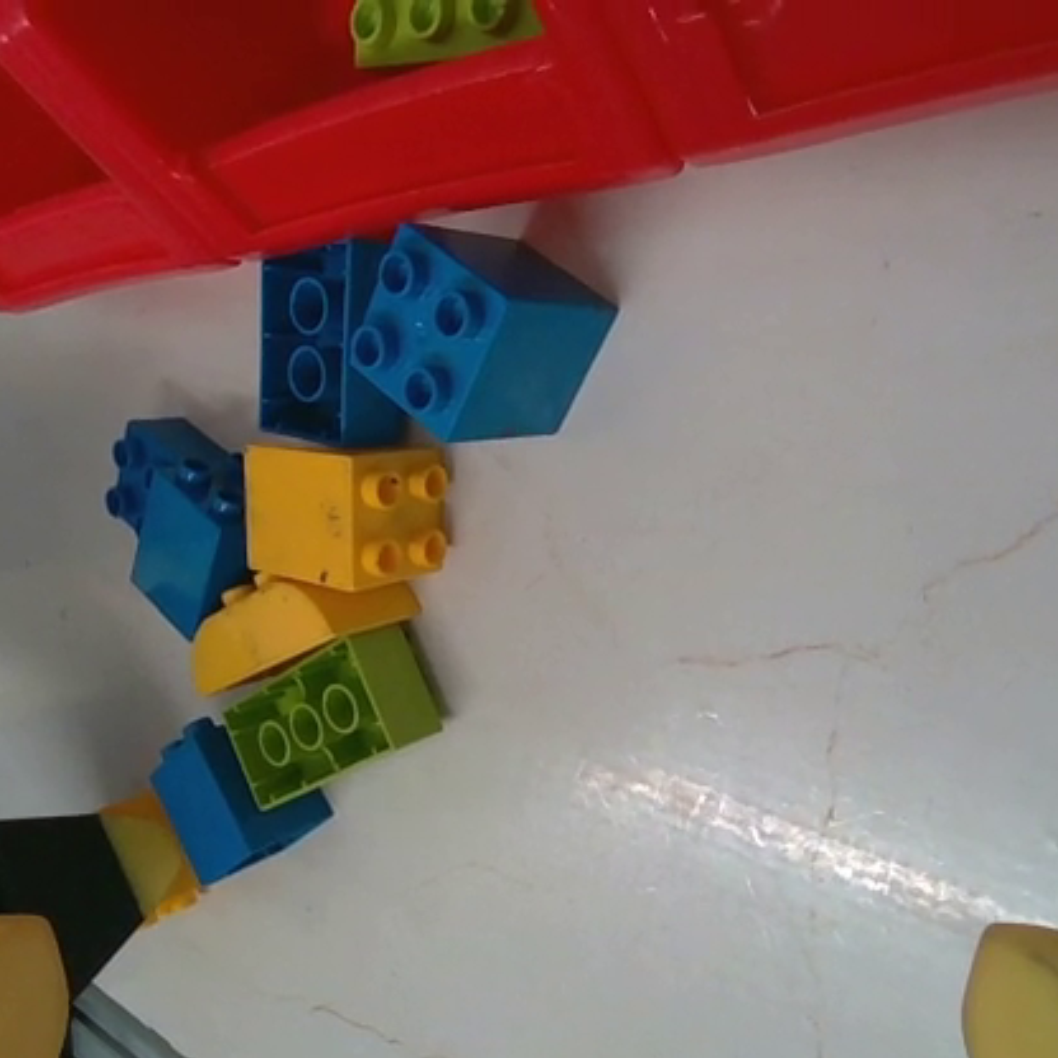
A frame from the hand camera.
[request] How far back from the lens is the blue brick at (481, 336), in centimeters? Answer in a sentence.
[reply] The z-distance from the camera to the blue brick at (481, 336) is 18.8 cm.
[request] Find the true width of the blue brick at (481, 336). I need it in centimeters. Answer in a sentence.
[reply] The width across the blue brick at (481, 336) works out to 4.9 cm.
